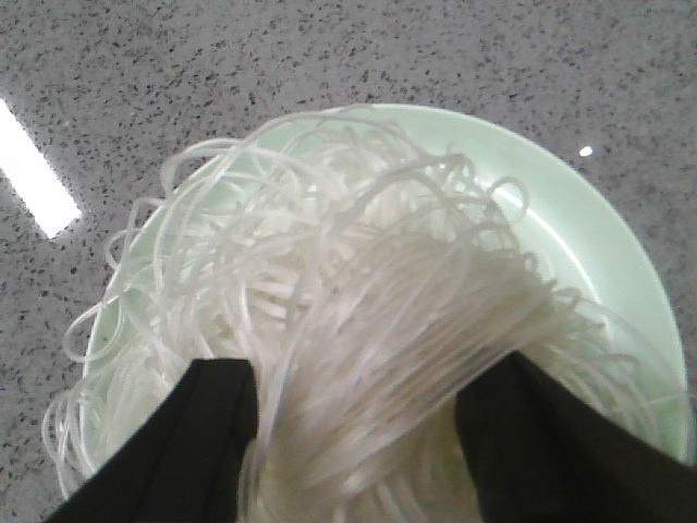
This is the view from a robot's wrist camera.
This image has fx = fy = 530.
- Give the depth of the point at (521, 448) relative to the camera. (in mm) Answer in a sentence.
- The distance from the camera to the point at (521, 448) is 88 mm.
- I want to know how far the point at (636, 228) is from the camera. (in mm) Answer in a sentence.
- The point at (636, 228) sits 195 mm from the camera.
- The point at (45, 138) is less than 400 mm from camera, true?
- yes
